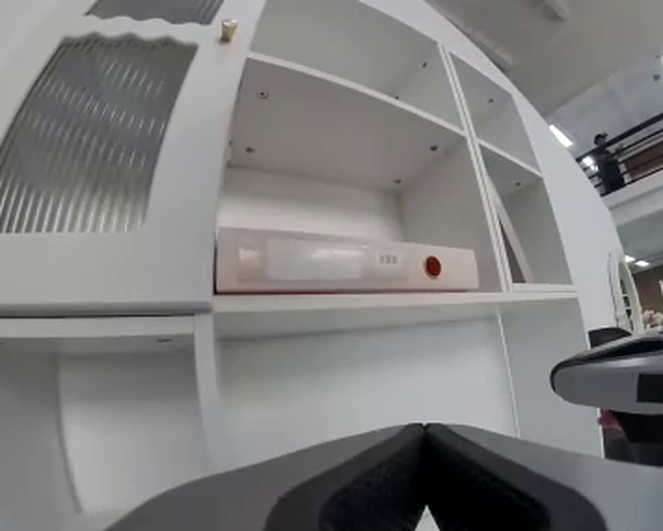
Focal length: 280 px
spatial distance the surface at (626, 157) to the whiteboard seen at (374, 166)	can't see any whiteboard
spatial distance the surface at (371, 108) to the surface at (274, 431)	52 cm
the surface at (492, 297) depth from viewpoint	35 cm
camera range to the box seen at (338, 263)	28 cm
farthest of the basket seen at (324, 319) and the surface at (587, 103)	not visible
